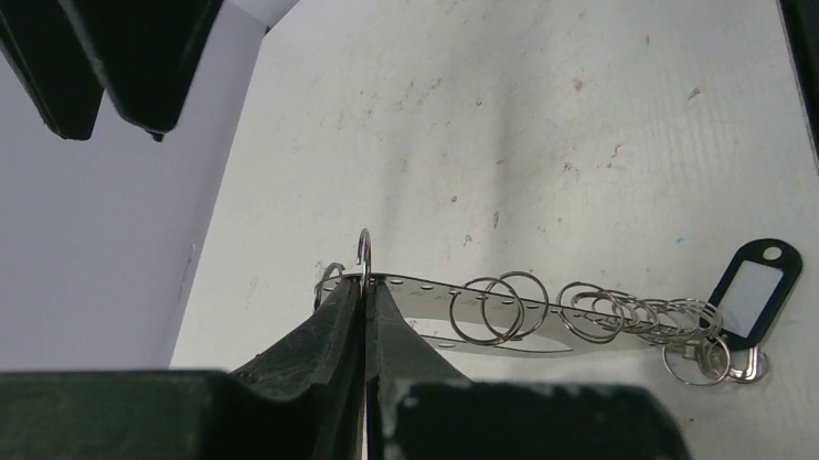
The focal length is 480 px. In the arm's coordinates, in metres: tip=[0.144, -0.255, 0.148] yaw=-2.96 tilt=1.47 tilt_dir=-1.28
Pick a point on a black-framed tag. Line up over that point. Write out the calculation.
Black-framed tag: pixel (763, 273)
Going straight down, the gripper lands at: (442, 319)
Gap right in the image ≈ 0.083 m
Gap up in the image ≈ 0.024 m
Image right, in the arm's axes = (cos(yaw), sin(yaw)) = (cos(-2.96), sin(-2.96)) = (-0.984, -0.181)
Image up, in the arm's axes = (-sin(yaw), cos(yaw)) = (0.181, -0.984)
Move = gap right · image right + gap up · image up = 0.083 · (-0.984, -0.181) + 0.024 · (0.181, -0.984) = (-0.077, -0.039) m
Target = tip + move = (0.144, -0.255) + (-0.077, -0.039) = (0.067, -0.294) m
Distance to move = √((-0.077)² + (-0.039)²) = 0.086 m
Lined up to begin with (within 0.02 m)? 0.086 ≥ 0.02, so no
